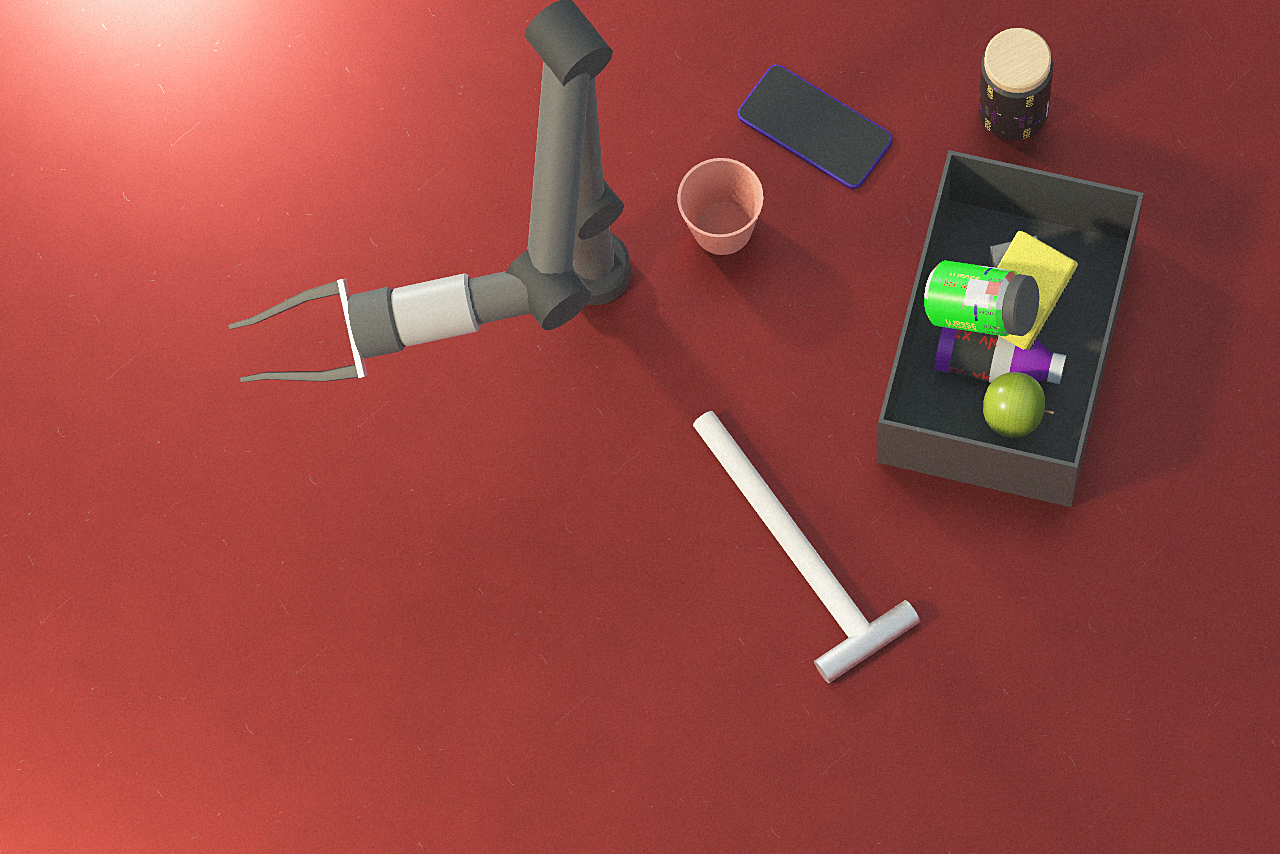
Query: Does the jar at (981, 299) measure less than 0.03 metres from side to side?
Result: No
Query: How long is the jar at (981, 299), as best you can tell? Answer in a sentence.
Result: A ruler laid along the jar at (981, 299) would read about 0.11 metres.
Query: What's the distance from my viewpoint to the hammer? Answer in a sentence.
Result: In this image, the depth of the hammer is roughly 4.10 metres.
